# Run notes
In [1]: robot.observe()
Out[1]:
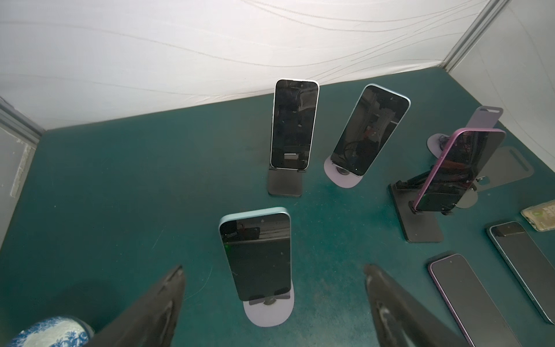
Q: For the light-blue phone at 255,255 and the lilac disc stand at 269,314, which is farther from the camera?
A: the lilac disc stand
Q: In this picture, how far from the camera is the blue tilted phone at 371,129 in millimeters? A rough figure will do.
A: around 325 mm
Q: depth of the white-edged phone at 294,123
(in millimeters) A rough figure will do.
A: around 331 mm
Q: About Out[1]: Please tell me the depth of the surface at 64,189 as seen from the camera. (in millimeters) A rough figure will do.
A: around 393 mm
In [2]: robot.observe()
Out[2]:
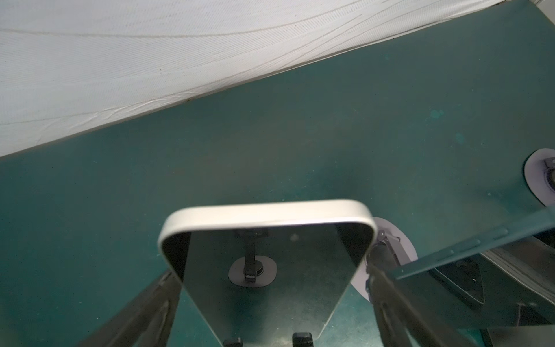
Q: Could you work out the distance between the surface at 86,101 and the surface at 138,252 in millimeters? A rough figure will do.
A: around 175 mm
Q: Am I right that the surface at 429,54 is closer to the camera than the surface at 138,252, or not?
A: no
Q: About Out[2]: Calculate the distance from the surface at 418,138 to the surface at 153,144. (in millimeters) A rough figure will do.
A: around 354 mm
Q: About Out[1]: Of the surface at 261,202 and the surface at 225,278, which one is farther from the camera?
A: the surface at 261,202
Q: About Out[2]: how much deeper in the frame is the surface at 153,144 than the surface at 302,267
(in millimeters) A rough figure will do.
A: around 175 mm
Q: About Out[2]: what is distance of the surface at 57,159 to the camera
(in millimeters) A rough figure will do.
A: around 239 mm
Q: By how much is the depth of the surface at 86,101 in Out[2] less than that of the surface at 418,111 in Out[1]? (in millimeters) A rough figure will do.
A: 304 mm
